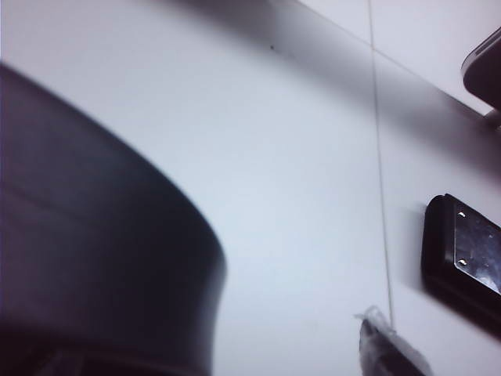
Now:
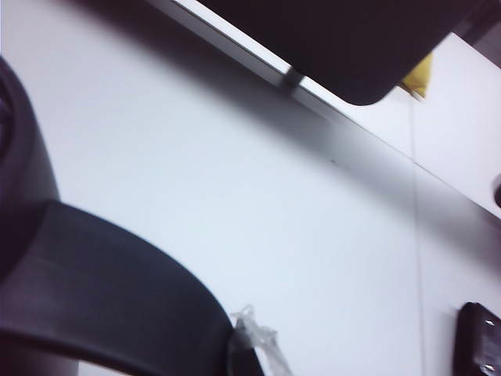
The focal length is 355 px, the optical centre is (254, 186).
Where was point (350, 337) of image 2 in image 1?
[298, 248]
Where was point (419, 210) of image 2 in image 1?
[379, 101]
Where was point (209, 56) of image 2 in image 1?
out of view
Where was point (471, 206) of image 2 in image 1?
[438, 95]
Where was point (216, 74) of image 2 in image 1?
out of view
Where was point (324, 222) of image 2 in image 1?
[263, 121]
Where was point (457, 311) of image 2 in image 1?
[424, 207]
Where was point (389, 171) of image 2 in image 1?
[344, 60]
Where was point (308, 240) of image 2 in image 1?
[243, 143]
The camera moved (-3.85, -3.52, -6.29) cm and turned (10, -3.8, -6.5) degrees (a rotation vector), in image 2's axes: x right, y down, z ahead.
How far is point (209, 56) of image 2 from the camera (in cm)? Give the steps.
Same point in image 1: out of view, so can't triangulate
Estimated depth ≈ 41.2 cm
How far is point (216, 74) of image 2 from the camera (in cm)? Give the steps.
Same point in image 1: out of view, so can't triangulate
Estimated depth ≈ 39.8 cm
